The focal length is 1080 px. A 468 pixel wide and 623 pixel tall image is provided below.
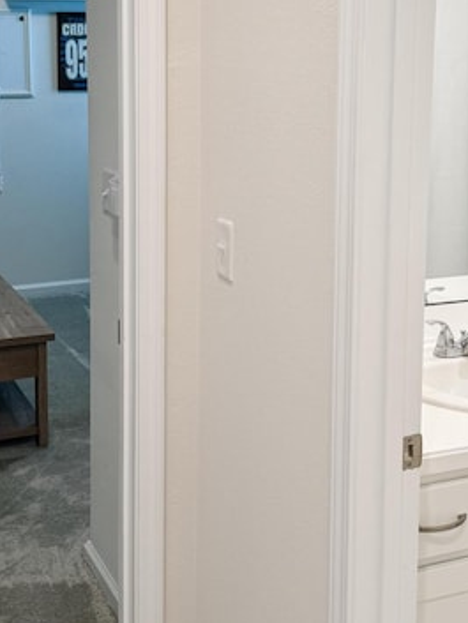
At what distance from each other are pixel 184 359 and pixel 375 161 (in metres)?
0.82

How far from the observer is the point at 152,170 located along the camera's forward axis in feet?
6.84

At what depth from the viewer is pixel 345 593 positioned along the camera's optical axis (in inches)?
66.2

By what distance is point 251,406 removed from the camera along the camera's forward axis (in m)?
1.98

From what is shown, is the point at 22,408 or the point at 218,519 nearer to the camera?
the point at 218,519

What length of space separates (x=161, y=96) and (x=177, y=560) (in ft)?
3.15

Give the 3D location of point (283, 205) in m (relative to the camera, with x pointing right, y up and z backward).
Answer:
(0.08, 0.18, -1.78)

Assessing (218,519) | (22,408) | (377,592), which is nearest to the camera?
(377,592)

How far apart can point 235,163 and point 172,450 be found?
25.2 inches

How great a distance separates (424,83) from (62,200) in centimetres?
480

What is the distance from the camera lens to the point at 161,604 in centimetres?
232

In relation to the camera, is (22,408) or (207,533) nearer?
(207,533)

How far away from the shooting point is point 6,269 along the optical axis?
609 cm

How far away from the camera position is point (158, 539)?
228cm

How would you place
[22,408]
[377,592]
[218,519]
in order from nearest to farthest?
[377,592], [218,519], [22,408]

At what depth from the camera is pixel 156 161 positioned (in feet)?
6.83

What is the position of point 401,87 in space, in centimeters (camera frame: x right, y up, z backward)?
(24, 32, -150)

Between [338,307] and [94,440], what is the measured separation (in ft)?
4.94

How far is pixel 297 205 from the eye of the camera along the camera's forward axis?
1.73 meters

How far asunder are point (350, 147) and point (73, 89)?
15.5 feet

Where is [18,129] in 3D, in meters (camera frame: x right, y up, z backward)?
(-1.20, 1.01, -5.91)

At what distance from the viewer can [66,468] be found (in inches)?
151
